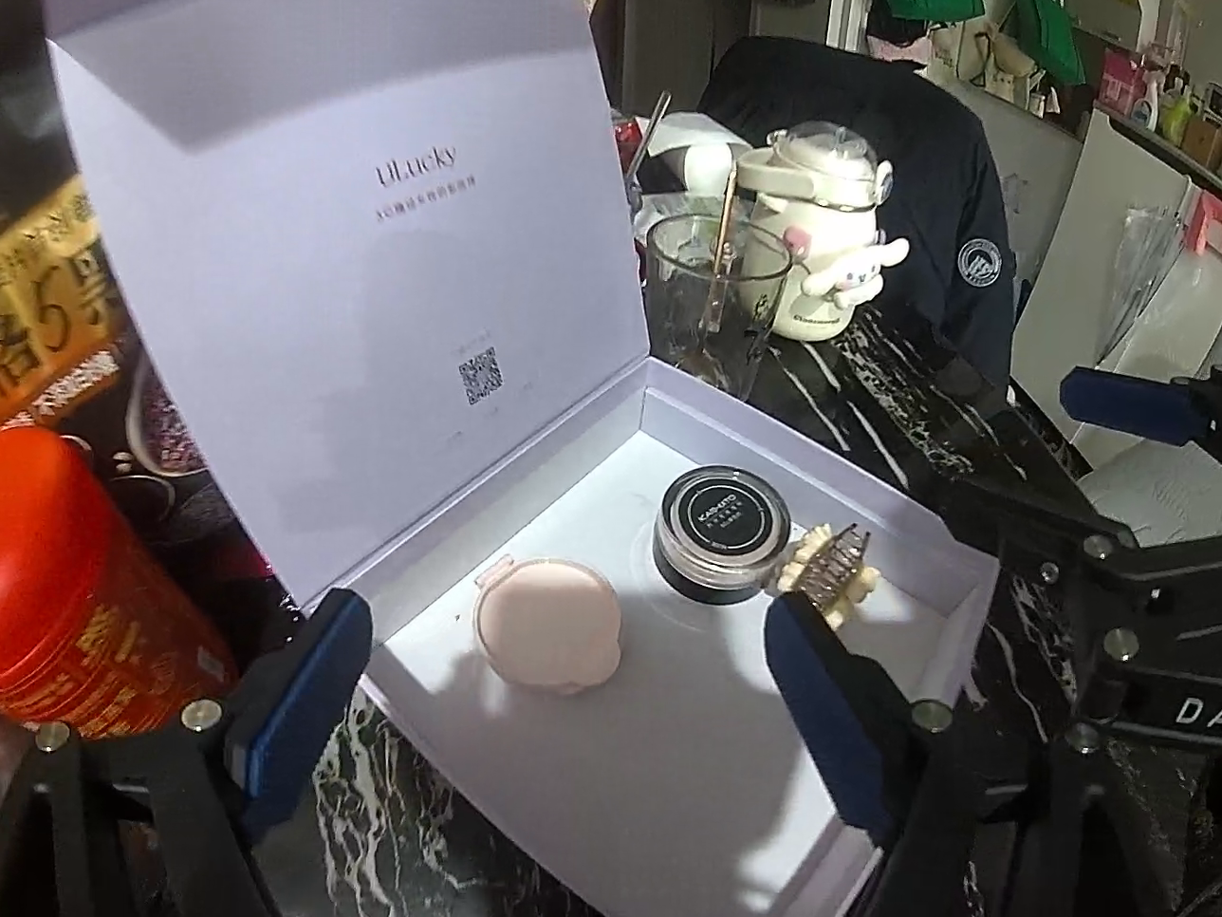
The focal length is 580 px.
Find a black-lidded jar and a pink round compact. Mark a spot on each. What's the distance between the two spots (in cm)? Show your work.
Black-lidded jar: at (722, 529), depth ≈ 25.8 cm
Pink round compact: at (546, 630), depth ≈ 21.4 cm
Offset across the image ≈ 8.4 cm
Depth offset = 25.8 − 21.4 = 4.4 cm
Distance = √(offset across the image² + depth offset²) = √(8.4² + 4.4²) = 9.5 cm
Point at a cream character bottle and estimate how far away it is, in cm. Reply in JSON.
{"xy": [819, 233], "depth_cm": 35.3}
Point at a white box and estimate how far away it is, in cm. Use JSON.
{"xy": [795, 888], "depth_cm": 16.3}
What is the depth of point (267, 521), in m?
0.177
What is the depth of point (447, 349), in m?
0.223
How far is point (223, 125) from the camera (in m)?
0.132
